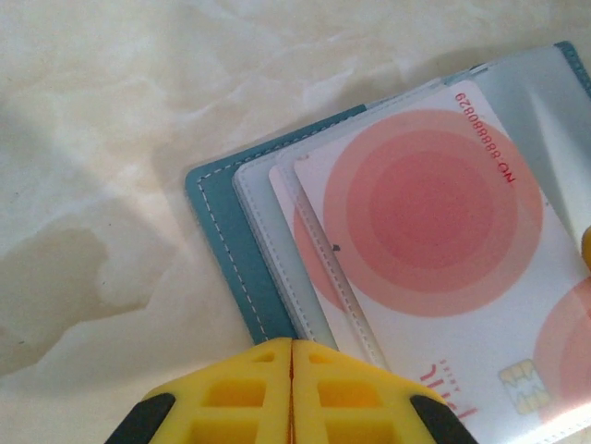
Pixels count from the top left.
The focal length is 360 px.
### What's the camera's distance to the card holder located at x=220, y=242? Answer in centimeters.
9.7 centimeters

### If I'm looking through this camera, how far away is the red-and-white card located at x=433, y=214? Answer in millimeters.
94 millimeters

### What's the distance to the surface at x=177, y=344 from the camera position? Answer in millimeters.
92 millimeters

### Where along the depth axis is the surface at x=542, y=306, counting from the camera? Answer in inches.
3.5 inches

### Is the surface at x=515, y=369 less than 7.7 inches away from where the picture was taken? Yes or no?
yes

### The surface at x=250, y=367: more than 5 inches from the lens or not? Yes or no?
no

